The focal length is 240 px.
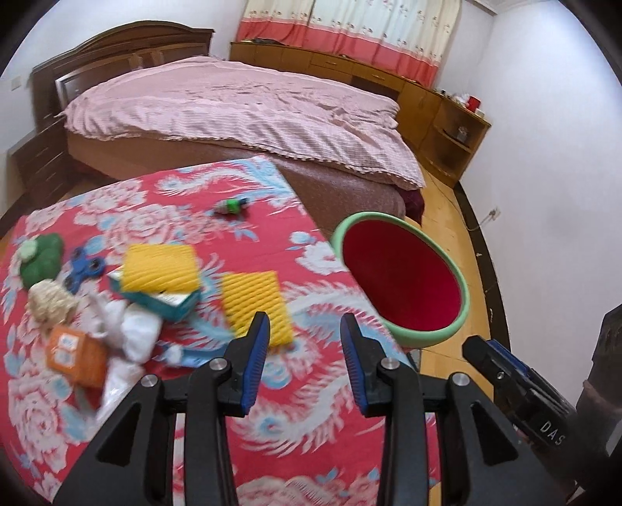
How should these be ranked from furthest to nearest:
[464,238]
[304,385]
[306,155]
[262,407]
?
[464,238] > [306,155] > [304,385] > [262,407]

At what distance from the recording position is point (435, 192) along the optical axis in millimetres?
1825

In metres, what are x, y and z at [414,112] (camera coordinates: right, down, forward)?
(1.183, -1.606, 2.100)

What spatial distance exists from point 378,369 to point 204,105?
100.6cm

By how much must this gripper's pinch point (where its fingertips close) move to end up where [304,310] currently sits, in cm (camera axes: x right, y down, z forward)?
(-0.4, 1.9, 10.9)

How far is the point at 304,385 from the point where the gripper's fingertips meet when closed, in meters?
0.098

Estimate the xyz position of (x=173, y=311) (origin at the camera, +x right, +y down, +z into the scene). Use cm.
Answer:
(-11.2, 4.5, 17.3)

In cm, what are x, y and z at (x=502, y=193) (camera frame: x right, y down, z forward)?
(134.7, -44.6, 121.0)

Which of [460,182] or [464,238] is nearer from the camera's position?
[464,238]

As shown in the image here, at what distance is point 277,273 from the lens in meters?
0.262

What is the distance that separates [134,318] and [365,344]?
7.26 inches

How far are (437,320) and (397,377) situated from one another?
0.365m

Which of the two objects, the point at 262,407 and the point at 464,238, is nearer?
the point at 262,407

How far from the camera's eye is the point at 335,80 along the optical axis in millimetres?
2239

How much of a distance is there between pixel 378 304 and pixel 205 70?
2058 millimetres

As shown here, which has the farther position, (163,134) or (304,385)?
(163,134)

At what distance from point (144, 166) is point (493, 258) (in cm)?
191.5

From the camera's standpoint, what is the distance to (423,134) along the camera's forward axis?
7.055 feet

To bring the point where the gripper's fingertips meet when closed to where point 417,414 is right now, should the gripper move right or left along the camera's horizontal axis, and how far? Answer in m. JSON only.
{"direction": "right", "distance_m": 0.032}

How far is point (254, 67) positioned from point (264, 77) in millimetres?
579

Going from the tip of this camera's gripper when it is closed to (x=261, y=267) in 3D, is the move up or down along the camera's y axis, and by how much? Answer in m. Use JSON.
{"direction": "up", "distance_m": 0.023}

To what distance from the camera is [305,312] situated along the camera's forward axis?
9.37 inches

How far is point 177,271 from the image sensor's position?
0.188 metres

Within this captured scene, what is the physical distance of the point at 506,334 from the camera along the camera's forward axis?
33.33 inches

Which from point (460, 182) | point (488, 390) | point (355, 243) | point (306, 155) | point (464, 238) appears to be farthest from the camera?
point (460, 182)

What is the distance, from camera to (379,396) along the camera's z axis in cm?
6.7

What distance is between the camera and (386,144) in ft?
2.176
